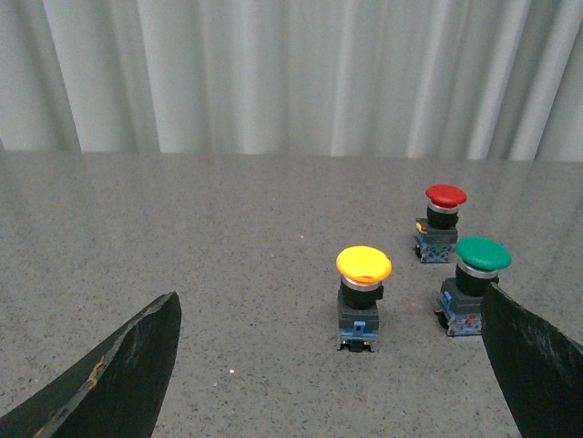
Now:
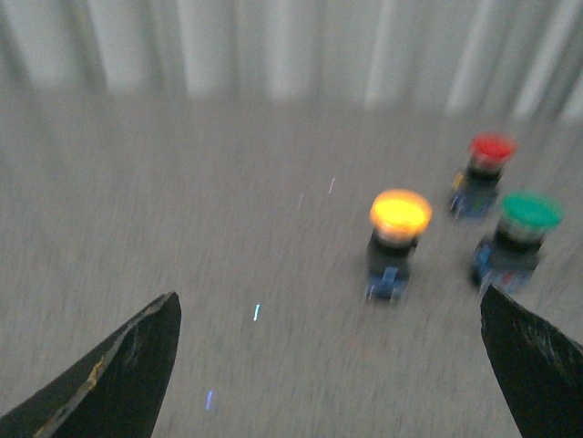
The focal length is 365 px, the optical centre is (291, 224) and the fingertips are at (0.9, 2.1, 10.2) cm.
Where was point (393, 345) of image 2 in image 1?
[369, 398]
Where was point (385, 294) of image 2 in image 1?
[357, 346]
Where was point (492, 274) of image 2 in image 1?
[456, 318]
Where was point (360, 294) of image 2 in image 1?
[332, 348]
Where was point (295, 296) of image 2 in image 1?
[269, 354]
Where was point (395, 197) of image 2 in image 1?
[357, 252]
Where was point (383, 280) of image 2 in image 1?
[352, 333]
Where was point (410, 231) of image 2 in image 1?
[373, 283]
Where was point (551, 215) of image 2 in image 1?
[503, 258]
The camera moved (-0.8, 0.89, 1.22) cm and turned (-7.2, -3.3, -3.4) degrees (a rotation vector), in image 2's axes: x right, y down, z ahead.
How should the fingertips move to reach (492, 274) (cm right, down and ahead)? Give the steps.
Match in image 1: (456, 318)
Lens distortion: small
With the camera's turn undone = (456, 318) rotated by (7.2, 3.3, 3.4) degrees = (473, 282)
Disparity in x = 473 - 492 = -19 px
Pixels from centre = 473 - 291 = 182 px
Depth = (focal length · move right - pixels from centre · move ahead) / disparity = (365 · (-0.8) - 182 · 1.22) / (-19) = (-292 - 222.04) / (-19) = -514.04 / (-19) = 27.1 cm
Right of the camera ≈ 15.1 cm
Down from the camera ≈ 3.7 cm
Offset = (right, down, depth) - fingertips = (15.1, 3.7, 27.1) - (0.9, 2.1, 10.2) = (14.2, 1.6, 16.9) cm
Would the fingertips close on that exact spot? no
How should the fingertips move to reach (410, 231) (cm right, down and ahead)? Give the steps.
Match in image 1: (373, 283)
Lens distortion: small
With the camera's turn undone = (373, 283) rotated by (7.2, 3.3, 3.4) degrees = (392, 243)
Disparity in x = 392 - 410 = -18 px
Pixels from centre = 392 - 291 = 101 px
Depth = (focal length · move right - pixels from centre · move ahead) / disparity = (365 · (-0.8) - 101 · 1.22) / (-18) = (-292 - 123.22) / (-18) = -415.22 / (-18) = 23.1 cm
Right of the camera = (x - centre x) · depth / focal length = (410 - 291) · 23.1 / 365 = 7.5 cm
Down from the camera = (y - centre y) · depth / focal length = (231 - 224) · 23.1 / 365 = 0.4 cm
Offset = (right, down, depth) - fingertips = (7.5, 0.4, 23.1) - (0.9, 2.1, 10.2) = (6.6, -1.7, 12.9) cm
Would the fingertips close on that exact spot? no
